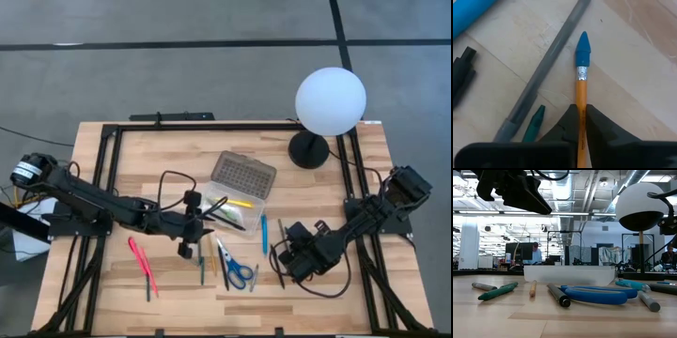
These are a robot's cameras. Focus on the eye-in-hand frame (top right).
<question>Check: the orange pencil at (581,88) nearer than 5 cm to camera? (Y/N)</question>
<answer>N</answer>
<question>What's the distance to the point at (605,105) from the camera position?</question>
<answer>11.2 cm</answer>
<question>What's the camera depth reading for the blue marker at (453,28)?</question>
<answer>9.4 cm</answer>
